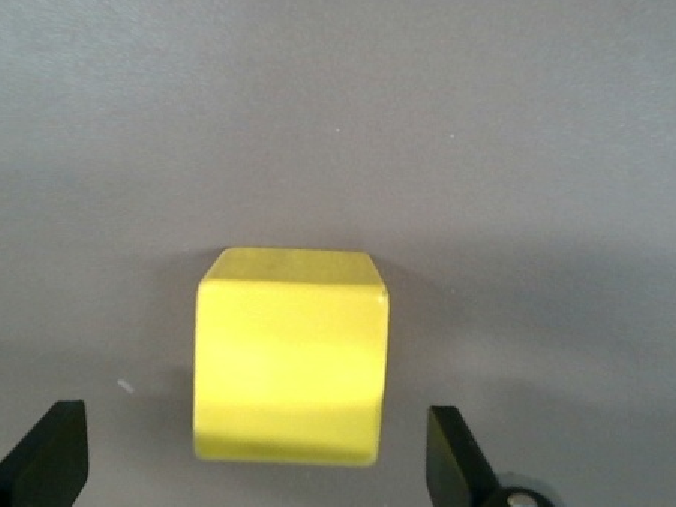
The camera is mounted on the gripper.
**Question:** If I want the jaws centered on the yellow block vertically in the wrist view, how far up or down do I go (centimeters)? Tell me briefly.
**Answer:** It's 3.3cm up.

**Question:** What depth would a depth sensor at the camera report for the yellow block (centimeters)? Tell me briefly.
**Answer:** About 14.7cm from the camera.

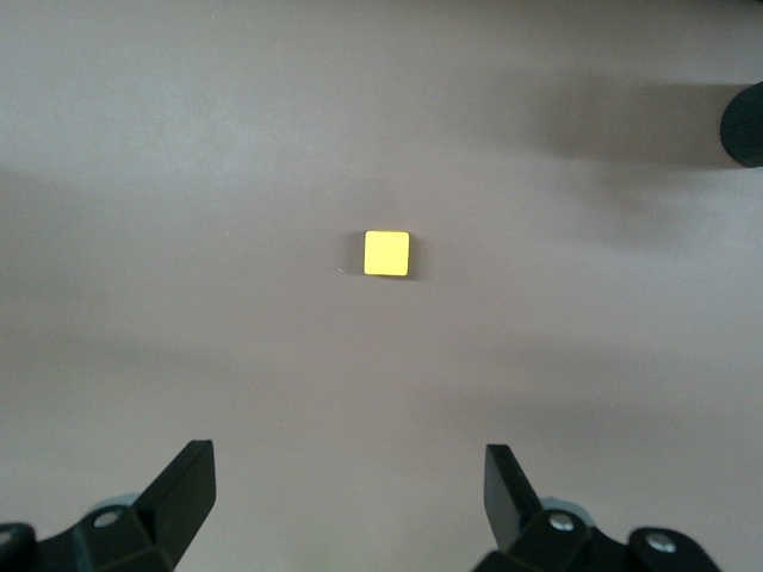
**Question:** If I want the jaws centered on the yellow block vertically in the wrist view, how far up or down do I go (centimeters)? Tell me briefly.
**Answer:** It's 6.3cm up.

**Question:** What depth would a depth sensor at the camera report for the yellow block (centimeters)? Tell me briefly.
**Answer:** About 52.8cm from the camera.

